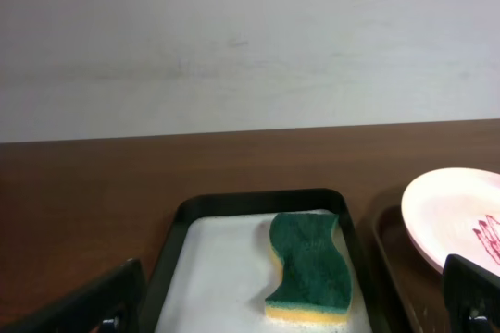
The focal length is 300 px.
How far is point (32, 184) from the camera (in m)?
0.464
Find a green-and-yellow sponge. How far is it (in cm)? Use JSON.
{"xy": [310, 299], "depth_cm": 24.5}
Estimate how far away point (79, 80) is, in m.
0.556
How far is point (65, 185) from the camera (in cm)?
45.9
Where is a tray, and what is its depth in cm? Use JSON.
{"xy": [214, 277], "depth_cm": 29.1}
